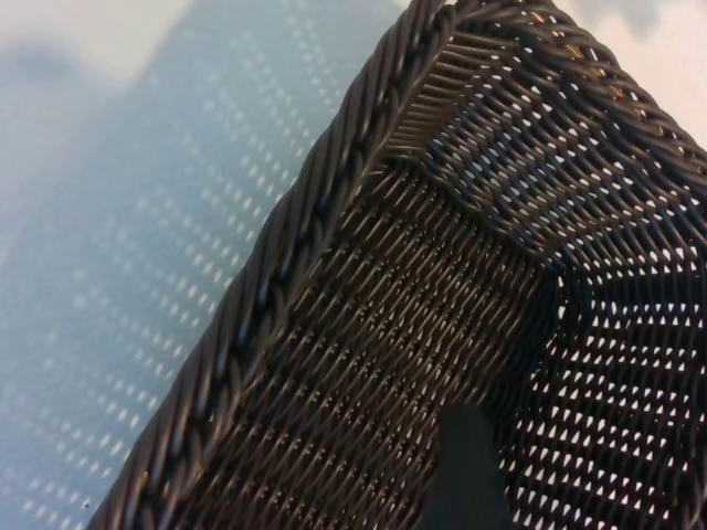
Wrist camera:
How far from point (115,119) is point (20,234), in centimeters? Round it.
approx. 4 cm
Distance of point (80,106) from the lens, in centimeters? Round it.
approx. 16 cm
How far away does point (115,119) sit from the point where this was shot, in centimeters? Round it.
approx. 17 cm
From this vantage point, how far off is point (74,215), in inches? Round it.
approx. 7 in
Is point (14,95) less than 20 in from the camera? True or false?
true
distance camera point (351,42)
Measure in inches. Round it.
approx. 8 in
